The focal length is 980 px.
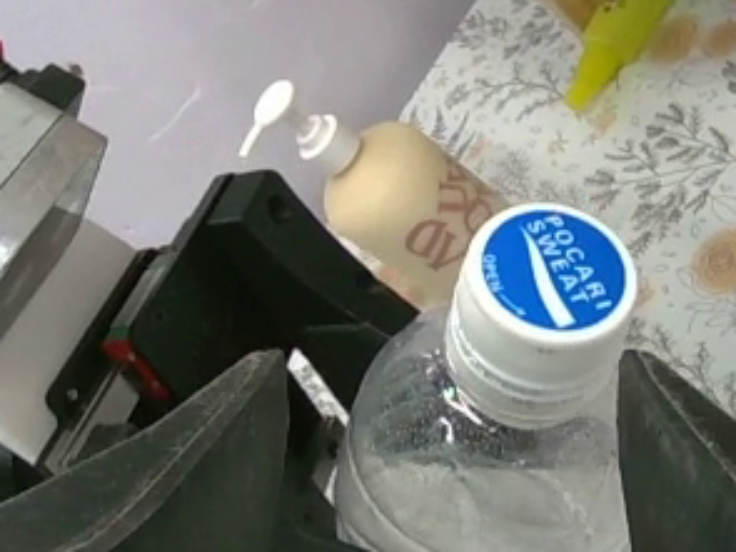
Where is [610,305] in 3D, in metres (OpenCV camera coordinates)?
(0.039, 0.005, 0.157)

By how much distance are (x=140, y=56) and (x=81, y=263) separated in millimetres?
546

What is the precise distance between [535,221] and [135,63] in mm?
630

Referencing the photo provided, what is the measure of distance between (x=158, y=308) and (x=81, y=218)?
0.091 feet

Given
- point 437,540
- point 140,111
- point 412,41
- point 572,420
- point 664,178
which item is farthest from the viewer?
point 412,41

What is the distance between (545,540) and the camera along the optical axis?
0.200m

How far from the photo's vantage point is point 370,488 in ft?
0.690

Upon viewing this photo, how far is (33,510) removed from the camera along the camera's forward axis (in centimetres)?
9.0

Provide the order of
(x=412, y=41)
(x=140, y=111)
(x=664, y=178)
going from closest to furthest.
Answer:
(x=664, y=178), (x=140, y=111), (x=412, y=41)

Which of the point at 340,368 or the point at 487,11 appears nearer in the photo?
the point at 340,368

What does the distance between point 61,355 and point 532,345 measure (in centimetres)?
11.7

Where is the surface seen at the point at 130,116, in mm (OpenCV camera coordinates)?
(-177, -121, 755)

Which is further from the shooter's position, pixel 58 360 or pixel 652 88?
pixel 652 88

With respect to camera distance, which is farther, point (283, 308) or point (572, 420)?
point (283, 308)

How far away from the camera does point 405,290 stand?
0.689 metres

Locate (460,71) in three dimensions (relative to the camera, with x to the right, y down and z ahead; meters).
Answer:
(0.075, -0.164, 0.781)

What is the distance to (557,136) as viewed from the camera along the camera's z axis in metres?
0.652

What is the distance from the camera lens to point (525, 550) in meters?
0.202

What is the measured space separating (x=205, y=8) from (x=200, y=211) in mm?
542

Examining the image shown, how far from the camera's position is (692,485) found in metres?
0.097

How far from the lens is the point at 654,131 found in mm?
585

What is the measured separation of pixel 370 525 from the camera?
216 millimetres

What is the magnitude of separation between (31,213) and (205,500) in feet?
0.333
